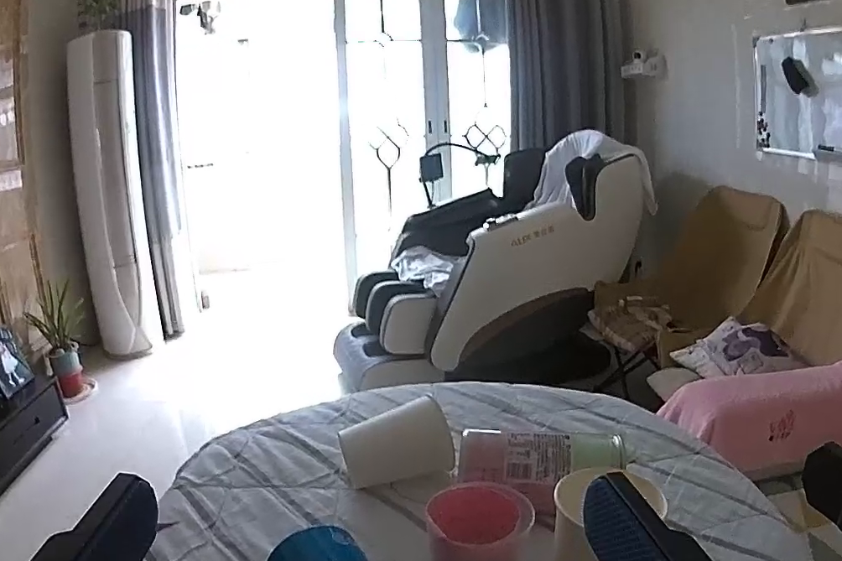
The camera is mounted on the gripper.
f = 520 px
Is the width of the white paper cup at pixel (408,440) too great for fingers that open to 0.03m? Return JSON.
Answer:
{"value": true}
Does the pink plastic cup at pixel (478,527) need to move down or up in the image so that it reaches the white paper cup at pixel (408,440)? Return JSON.
Answer:
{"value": "up"}
